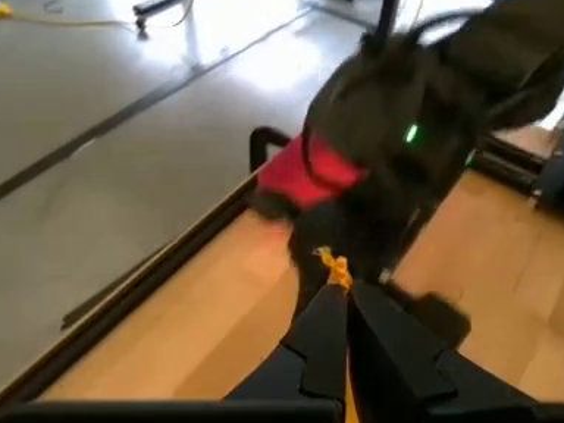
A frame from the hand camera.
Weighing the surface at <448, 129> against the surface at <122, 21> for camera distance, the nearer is the surface at <448, 129>.
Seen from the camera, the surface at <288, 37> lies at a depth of 272 cm.
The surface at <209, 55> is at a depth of 255 cm.
